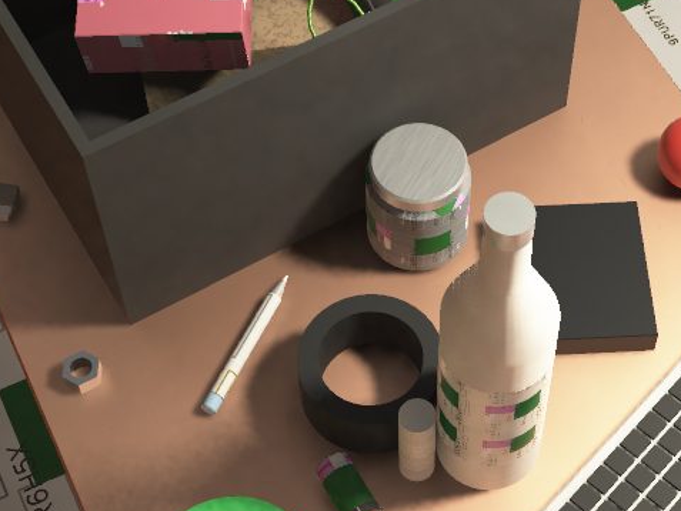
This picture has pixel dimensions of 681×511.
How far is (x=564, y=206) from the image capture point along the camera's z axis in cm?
125.8

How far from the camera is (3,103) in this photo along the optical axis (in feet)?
4.360

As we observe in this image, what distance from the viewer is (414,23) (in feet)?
3.725

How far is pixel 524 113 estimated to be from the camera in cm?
131.2

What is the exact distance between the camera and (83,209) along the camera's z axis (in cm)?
117.5

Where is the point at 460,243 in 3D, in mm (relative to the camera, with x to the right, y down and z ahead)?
(92, -9, 1250)

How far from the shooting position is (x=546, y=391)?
1073 millimetres

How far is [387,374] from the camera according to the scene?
1213mm

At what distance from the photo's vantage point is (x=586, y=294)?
121.5cm

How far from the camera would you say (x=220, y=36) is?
121.9cm
